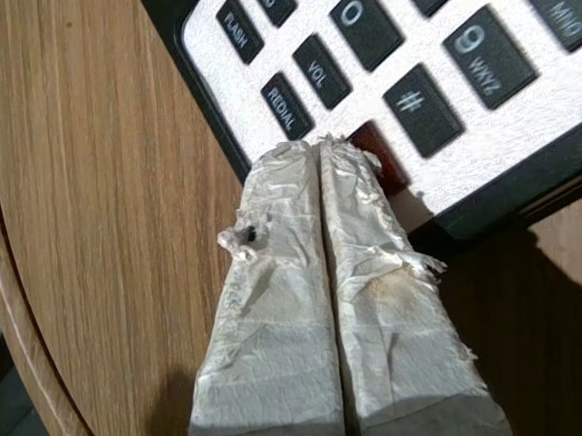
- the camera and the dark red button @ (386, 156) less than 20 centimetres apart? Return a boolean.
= true
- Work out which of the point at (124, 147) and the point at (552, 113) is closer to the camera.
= point at (552, 113)
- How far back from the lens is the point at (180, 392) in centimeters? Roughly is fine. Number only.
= 22
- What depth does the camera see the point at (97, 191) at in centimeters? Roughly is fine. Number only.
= 23
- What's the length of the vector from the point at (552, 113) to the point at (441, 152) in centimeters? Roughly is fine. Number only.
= 2
